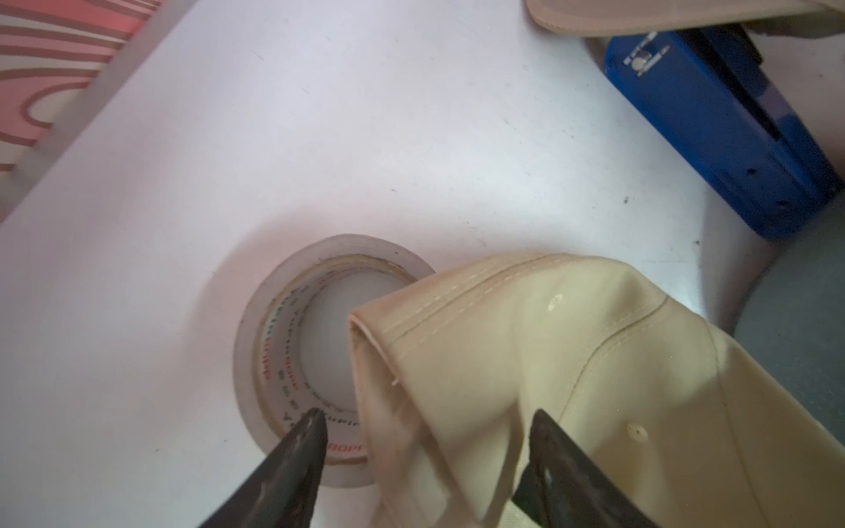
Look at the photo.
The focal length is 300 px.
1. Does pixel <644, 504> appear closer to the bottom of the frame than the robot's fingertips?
Yes
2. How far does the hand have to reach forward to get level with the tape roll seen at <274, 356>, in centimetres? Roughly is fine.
4 cm
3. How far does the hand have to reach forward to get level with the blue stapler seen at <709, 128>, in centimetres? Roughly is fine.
13 cm
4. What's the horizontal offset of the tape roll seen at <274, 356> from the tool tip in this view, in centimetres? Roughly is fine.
Left by 7 cm
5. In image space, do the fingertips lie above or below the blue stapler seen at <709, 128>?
Below
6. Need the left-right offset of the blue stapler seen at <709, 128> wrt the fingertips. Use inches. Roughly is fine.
Right by 7 in
